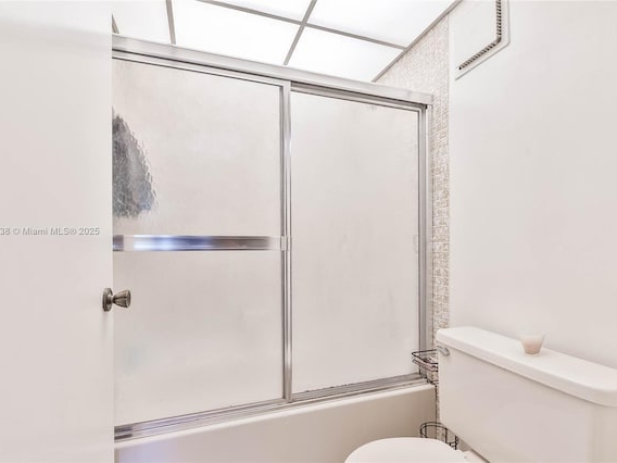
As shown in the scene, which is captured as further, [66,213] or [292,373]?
[292,373]

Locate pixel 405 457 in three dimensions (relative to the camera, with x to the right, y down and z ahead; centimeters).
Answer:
(32, 75, 110)

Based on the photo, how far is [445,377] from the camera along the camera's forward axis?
1.19 meters

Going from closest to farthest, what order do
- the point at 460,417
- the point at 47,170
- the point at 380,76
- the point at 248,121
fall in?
the point at 47,170 < the point at 460,417 < the point at 248,121 < the point at 380,76

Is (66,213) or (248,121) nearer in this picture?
(66,213)

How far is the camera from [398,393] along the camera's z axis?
1445 millimetres

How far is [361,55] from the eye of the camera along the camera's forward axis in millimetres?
1750

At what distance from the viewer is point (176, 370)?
1.24 m

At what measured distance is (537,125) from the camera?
3.50 feet

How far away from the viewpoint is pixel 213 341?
129cm

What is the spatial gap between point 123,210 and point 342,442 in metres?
1.24

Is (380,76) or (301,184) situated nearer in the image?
(301,184)

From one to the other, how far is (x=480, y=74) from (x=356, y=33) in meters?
0.61

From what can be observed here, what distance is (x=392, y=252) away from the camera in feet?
5.17

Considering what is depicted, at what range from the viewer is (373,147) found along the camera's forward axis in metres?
1.54

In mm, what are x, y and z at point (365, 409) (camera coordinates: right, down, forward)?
(240, 748, 1389)

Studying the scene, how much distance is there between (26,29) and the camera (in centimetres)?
43

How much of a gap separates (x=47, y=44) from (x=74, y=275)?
37cm

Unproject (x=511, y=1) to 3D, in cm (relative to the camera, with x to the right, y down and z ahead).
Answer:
(71, -81, 116)

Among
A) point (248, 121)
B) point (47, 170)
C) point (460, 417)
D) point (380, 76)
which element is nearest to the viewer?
point (47, 170)

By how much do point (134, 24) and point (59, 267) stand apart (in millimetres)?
1404

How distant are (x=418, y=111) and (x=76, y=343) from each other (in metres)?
1.62

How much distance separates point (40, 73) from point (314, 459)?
1.46 metres
